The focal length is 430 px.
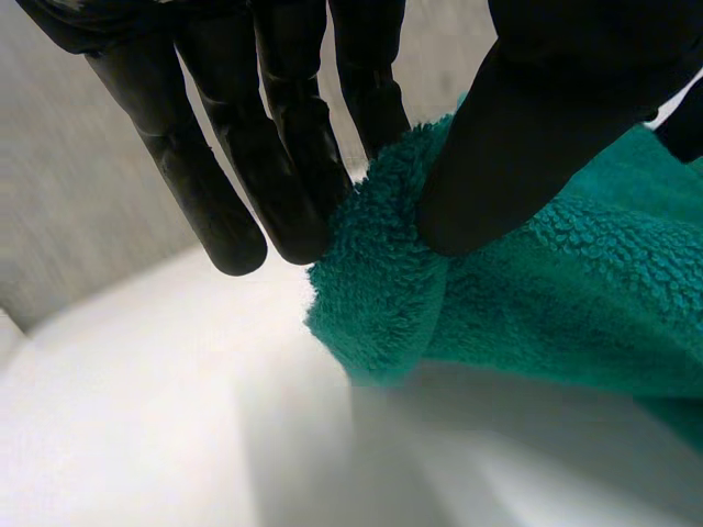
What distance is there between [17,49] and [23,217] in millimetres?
217

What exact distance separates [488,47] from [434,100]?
0.436ft

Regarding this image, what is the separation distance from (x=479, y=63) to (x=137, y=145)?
1.904ft

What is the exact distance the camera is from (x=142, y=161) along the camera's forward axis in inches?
24.71

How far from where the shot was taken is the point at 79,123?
58.5 centimetres

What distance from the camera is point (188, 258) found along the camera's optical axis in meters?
0.601

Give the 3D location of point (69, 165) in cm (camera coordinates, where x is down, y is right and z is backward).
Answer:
(-14.3, -39.6, -59.8)

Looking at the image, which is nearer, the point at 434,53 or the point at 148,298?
the point at 148,298

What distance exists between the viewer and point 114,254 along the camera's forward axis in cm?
65.7

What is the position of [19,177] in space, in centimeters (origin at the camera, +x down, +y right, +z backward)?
(-12.3, -45.5, -58.3)

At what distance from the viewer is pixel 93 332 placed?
1.621ft

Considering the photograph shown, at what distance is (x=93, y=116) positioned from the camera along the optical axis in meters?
0.589

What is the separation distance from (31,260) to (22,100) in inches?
8.70

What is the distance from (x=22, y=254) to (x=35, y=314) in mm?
94

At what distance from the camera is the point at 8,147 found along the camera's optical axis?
568 mm

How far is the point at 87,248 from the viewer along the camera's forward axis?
2.104 feet

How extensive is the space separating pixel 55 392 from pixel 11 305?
12.95 inches

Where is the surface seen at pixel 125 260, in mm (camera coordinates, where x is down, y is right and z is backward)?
(-10, -351, -664)

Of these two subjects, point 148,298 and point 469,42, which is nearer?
point 148,298

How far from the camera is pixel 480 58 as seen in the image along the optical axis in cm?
75.3
